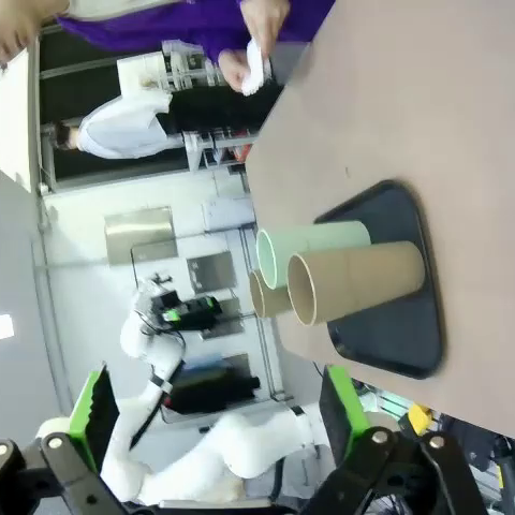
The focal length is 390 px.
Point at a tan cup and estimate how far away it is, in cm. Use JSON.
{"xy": [339, 283], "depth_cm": 40.3}
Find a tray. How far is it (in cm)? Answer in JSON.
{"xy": [394, 337], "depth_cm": 51.5}
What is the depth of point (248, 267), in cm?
442.0
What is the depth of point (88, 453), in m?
0.10
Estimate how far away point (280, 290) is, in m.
0.63
